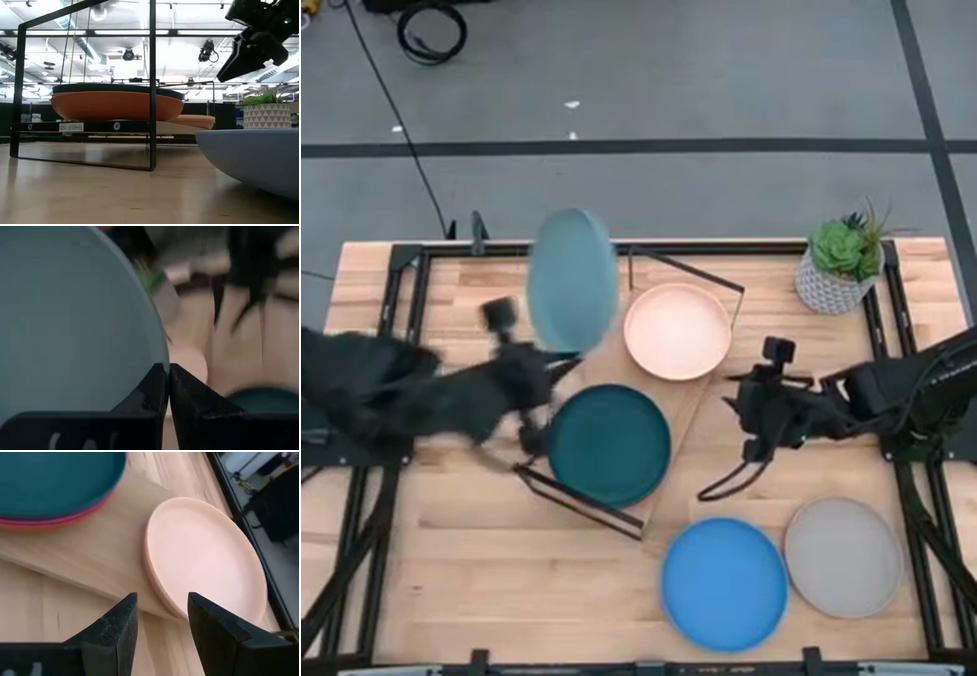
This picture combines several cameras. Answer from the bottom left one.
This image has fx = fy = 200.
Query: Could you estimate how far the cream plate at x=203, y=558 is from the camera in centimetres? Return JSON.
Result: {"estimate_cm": 27.2}
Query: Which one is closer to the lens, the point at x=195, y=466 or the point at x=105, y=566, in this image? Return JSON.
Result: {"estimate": "point at x=105, y=566"}
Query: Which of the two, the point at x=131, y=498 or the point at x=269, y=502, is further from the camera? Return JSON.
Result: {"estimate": "point at x=269, y=502"}
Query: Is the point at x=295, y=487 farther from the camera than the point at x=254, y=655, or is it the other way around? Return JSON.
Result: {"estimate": "point at x=295, y=487"}
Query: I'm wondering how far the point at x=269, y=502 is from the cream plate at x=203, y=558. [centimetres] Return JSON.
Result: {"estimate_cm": 207.3}
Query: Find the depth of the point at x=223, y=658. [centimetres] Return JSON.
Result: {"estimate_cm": 6.9}
